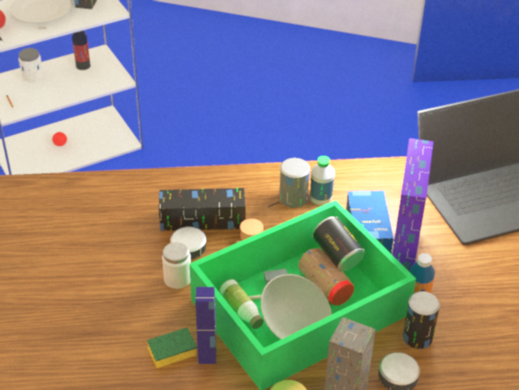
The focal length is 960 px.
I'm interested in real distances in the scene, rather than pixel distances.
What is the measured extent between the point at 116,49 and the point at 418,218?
2758 mm

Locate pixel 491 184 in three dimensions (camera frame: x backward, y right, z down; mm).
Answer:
(-2502, 605, -26)

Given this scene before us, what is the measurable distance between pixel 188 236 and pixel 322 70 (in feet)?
7.478

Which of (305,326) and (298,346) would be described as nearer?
(298,346)

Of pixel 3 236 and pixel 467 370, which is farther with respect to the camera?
pixel 3 236

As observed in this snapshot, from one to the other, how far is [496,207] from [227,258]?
0.733 m

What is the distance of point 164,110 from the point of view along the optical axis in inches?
165.32

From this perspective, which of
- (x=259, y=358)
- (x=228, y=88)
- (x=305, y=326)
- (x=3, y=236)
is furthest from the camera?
(x=228, y=88)

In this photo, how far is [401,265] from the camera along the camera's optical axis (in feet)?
6.998

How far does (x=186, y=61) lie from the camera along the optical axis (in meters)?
4.480

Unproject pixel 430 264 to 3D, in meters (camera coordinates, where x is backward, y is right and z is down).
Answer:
(-2.132, 0.379, 0.154)

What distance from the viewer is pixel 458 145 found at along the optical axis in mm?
2486

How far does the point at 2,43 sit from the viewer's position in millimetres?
3407

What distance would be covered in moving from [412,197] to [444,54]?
2.373m

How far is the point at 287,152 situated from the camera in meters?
3.994

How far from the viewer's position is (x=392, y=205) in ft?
8.054

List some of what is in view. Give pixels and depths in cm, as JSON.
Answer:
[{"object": "can", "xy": [293, 183], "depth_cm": 238.3}]

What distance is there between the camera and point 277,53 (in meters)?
4.540
